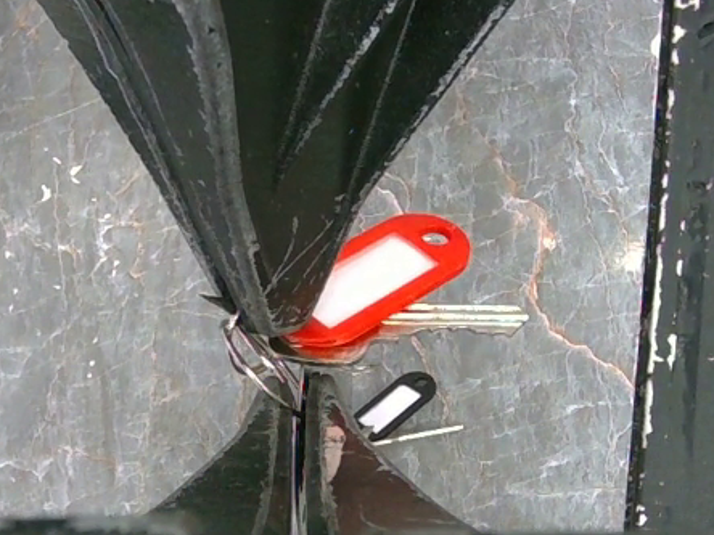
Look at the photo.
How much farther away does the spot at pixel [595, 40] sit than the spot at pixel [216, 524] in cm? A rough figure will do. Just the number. 29
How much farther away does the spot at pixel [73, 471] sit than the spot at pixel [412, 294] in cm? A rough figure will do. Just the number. 25
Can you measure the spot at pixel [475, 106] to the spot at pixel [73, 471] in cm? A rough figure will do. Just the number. 30
